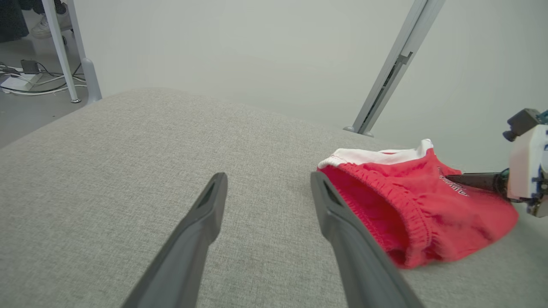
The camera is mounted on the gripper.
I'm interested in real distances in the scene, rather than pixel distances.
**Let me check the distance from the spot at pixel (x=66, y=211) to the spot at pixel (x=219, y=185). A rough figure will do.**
roughly 6 in

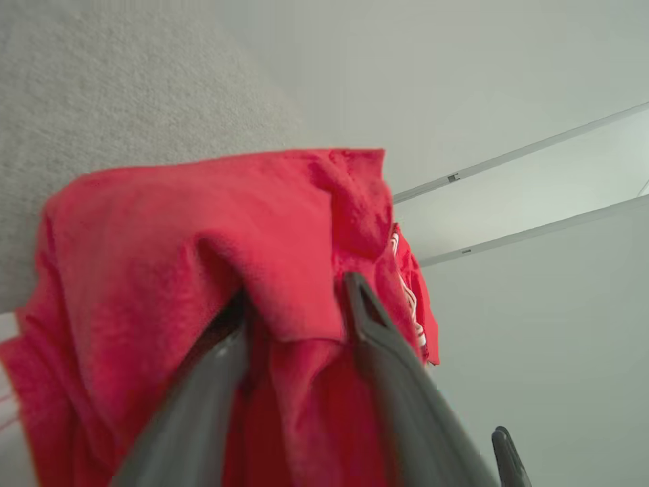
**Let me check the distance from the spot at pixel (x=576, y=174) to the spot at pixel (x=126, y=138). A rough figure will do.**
roughly 57 in

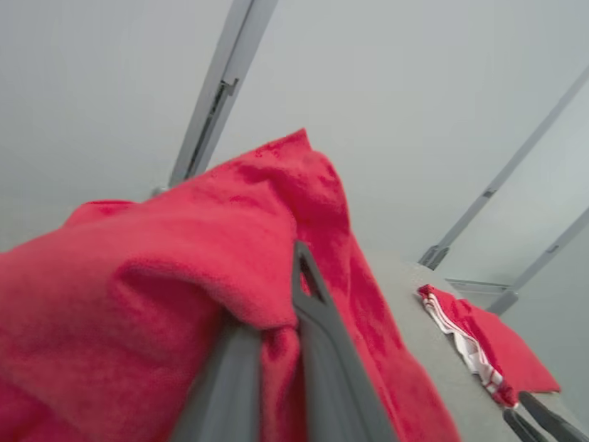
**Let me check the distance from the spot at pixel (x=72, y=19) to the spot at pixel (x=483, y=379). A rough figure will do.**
roughly 29 in

